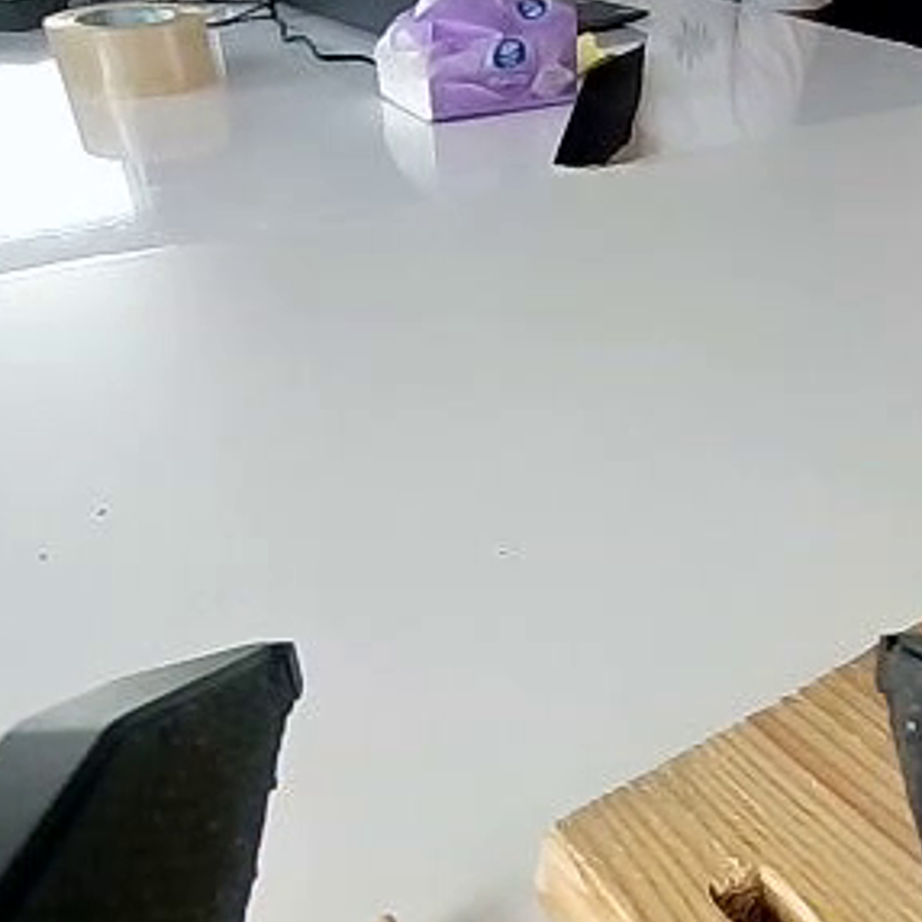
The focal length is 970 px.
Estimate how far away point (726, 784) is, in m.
0.216
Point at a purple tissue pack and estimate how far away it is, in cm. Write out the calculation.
Position in the image: (485, 46)
Edges: (377, 57), (576, 40)
Span in the image = √((576 - 377)² + (57 - 40)²) = 200 px
True span ≈ 13.9 cm
Depth = focal length · true span / span in the image = 970 · 13.9 / 200 = 67.4 cm
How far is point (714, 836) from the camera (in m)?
0.204
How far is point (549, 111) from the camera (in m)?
0.702
